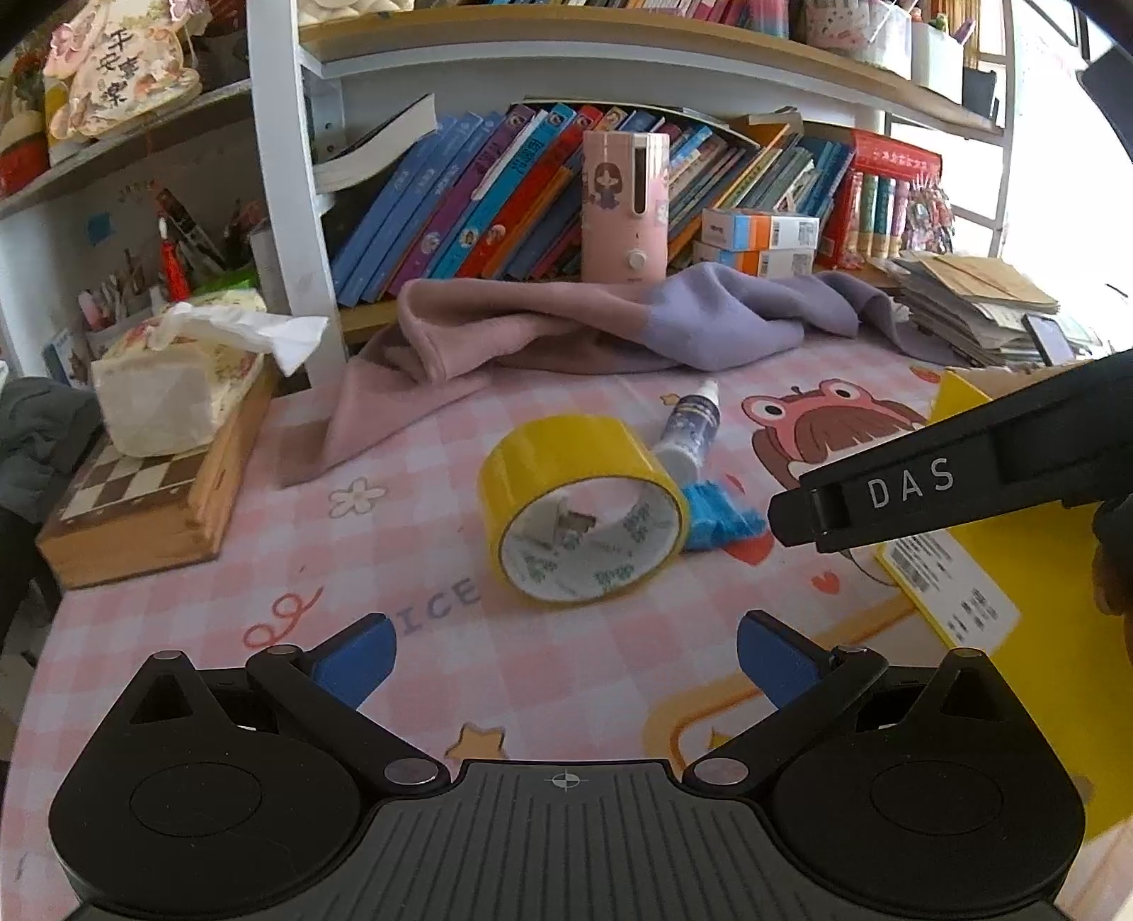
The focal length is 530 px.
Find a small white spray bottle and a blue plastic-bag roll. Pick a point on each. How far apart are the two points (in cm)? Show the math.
Small white spray bottle: pixel (690, 424), depth ~ 31.5 cm
Blue plastic-bag roll: pixel (719, 521), depth ~ 27.1 cm
Offset across the image ~ 5.6 cm
Depth offset = 31.5 - 27.1 = 4.4 cm
Distance = sqrt(offset across the image**2 + depth offset**2) = sqrt(5.6**2 + 4.4**2) = 7.1 cm
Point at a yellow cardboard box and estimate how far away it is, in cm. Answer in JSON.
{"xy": [1005, 567], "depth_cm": 17.4}
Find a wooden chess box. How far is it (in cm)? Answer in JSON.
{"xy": [148, 511], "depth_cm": 24.0}
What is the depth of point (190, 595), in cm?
24.9
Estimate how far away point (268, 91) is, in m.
0.277
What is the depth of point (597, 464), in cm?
20.8
